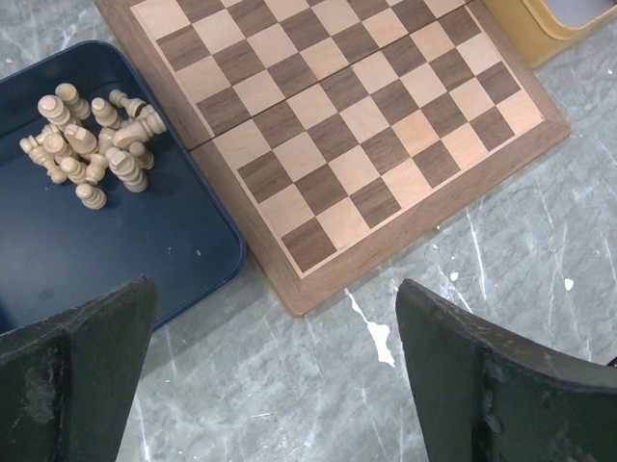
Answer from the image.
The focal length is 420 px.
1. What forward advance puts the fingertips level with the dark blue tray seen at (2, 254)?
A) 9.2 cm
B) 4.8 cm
A
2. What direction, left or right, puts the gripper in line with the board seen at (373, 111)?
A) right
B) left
A
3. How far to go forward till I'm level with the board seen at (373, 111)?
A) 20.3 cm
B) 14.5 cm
A
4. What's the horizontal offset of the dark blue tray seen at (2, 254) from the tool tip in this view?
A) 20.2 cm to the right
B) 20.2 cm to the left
B
